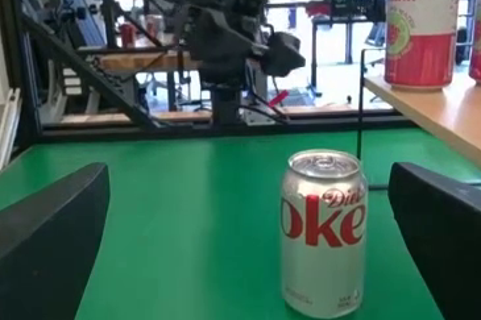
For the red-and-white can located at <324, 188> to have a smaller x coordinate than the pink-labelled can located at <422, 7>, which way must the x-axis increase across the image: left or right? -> Right.
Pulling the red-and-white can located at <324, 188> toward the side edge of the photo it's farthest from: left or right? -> Left.
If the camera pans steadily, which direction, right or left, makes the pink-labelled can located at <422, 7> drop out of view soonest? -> Left.
